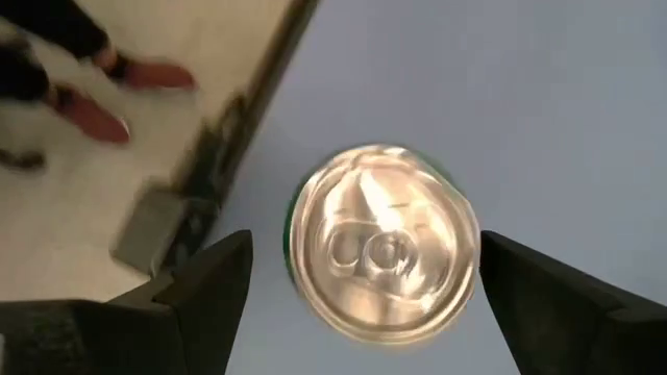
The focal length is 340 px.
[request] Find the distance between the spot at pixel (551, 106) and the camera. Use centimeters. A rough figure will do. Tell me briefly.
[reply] The range from the camera to the spot at pixel (551, 106) is 22 centimeters.
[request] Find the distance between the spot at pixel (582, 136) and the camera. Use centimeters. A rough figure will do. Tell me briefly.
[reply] The range from the camera to the spot at pixel (582, 136) is 22 centimeters.
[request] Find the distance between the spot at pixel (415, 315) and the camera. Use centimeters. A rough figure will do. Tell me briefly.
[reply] The range from the camera to the spot at pixel (415, 315) is 9 centimeters.
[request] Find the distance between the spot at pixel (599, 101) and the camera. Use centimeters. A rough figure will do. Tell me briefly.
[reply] The range from the camera to the spot at pixel (599, 101) is 22 centimeters.
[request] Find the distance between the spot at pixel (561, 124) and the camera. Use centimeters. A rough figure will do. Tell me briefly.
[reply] The range from the camera to the spot at pixel (561, 124) is 22 centimeters.
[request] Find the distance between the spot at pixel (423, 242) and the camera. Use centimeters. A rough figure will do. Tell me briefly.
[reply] The range from the camera to the spot at pixel (423, 242) is 9 centimeters.
